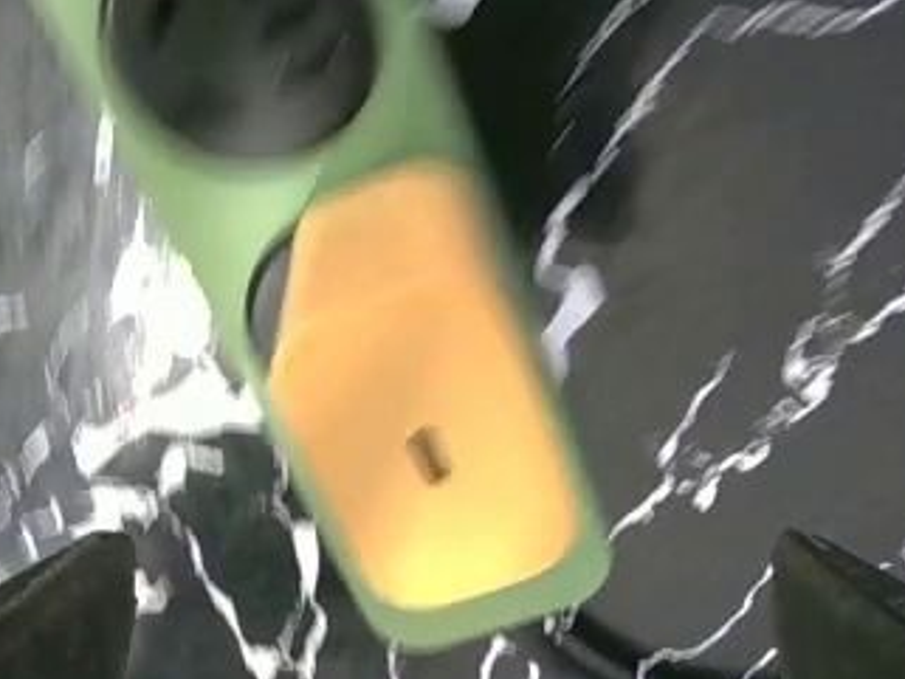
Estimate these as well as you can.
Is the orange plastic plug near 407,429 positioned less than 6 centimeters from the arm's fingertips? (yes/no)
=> Yes.
